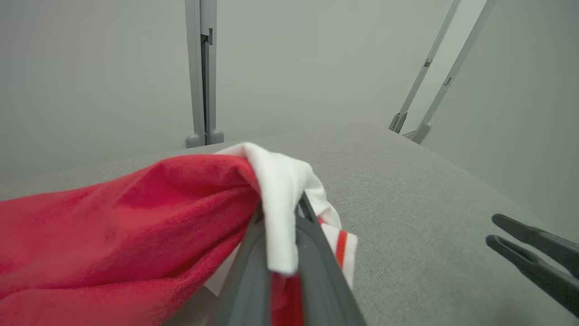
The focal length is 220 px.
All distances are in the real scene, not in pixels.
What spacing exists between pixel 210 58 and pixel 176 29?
9.5 centimetres

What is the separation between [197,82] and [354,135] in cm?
42.0

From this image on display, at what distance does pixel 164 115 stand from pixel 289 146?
1.114 ft

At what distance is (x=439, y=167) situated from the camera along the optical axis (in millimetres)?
544

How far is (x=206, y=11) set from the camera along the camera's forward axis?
1.573 ft

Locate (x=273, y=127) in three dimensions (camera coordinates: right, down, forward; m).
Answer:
(-0.059, -0.162, 0.785)

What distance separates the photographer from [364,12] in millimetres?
657

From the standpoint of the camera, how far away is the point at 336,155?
0.461 metres

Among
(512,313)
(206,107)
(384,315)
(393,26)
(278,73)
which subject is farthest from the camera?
(393,26)

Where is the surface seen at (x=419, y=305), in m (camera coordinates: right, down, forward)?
(0.136, 0.139, 0.228)

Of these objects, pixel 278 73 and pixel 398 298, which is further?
pixel 278 73

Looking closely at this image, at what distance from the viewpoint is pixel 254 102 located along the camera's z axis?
68.3cm

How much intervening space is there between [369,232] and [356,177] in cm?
13.3

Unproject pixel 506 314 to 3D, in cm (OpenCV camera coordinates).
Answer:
(26.9, 17.5, 25.8)

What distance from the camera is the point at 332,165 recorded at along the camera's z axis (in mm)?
420

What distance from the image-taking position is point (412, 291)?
23.9 centimetres

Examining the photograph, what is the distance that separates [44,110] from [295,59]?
605mm

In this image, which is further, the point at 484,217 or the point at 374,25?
the point at 374,25

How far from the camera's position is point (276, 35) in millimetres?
597

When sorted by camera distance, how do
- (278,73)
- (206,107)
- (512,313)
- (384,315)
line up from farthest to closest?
(278,73) > (206,107) > (512,313) > (384,315)

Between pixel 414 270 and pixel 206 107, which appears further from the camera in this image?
pixel 206 107

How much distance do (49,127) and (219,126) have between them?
37.2cm

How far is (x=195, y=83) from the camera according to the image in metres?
0.553
